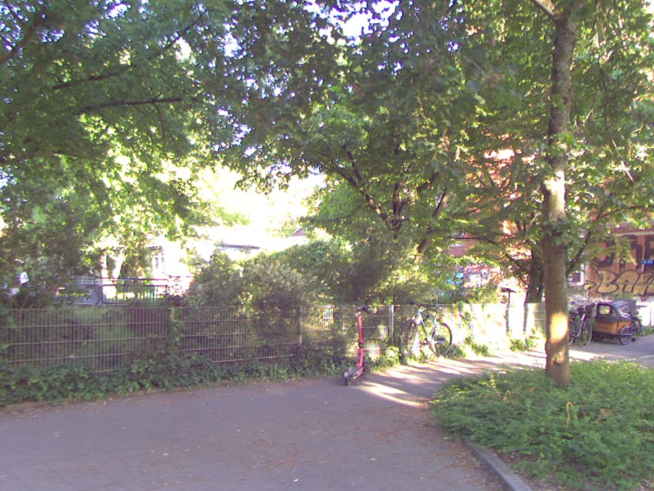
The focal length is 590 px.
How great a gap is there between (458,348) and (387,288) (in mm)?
1969

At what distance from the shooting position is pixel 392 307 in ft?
39.1

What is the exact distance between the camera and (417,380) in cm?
983

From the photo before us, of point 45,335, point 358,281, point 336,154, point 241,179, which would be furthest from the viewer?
point 241,179

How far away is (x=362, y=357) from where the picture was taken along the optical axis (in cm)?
1002

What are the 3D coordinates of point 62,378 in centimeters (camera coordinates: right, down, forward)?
(-331, 161, 708)

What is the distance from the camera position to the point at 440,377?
10.3 metres

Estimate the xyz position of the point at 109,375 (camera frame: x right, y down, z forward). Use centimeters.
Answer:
(-293, 169, 768)

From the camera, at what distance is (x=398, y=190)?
16221 mm

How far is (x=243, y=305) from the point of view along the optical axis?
365 inches

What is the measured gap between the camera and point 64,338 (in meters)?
9.41

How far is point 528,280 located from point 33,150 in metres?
17.1

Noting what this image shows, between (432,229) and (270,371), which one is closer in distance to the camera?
(270,371)

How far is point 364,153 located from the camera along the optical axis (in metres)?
15.7

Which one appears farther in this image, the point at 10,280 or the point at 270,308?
the point at 270,308

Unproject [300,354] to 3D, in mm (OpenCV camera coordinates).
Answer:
(-467, 1785, 9989)

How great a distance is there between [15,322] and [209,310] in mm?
3304

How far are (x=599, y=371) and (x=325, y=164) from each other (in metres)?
10.6

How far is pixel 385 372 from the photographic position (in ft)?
34.5

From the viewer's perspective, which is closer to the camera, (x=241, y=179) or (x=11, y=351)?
(x=11, y=351)

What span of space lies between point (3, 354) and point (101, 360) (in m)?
1.37

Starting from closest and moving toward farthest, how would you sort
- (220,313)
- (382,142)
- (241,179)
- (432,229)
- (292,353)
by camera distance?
(382,142), (220,313), (292,353), (432,229), (241,179)

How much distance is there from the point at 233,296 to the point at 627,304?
13686 mm
